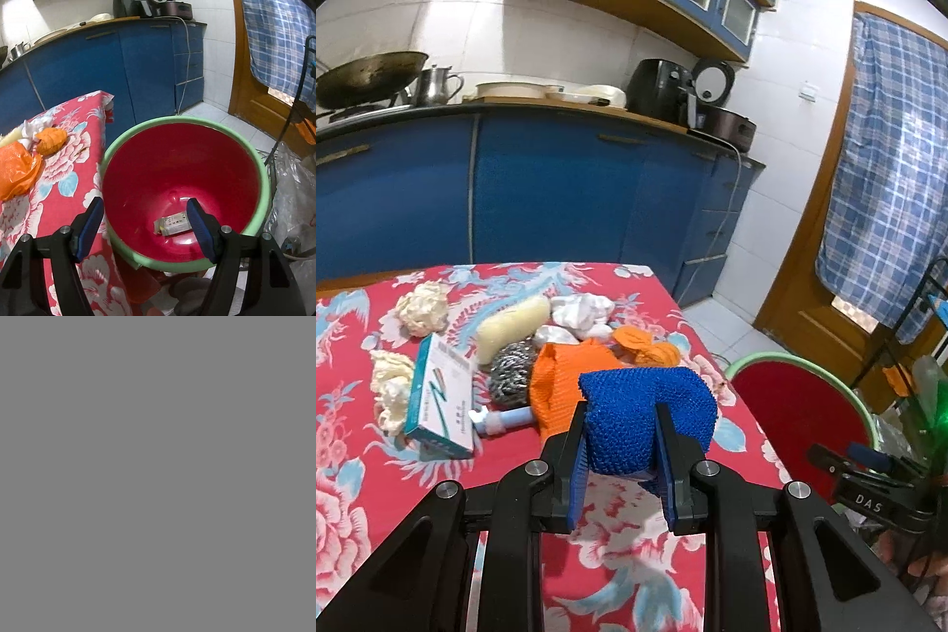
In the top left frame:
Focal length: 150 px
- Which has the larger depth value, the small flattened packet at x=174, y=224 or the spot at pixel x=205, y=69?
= spot at pixel x=205, y=69
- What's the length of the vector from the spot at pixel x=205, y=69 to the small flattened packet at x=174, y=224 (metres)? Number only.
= 1.287
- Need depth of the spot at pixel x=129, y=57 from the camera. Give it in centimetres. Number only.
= 66.6
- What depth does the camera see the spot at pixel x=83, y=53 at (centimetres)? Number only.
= 49.7
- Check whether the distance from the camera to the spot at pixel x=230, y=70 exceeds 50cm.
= Yes.
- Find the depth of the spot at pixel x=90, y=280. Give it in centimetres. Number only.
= 8.8
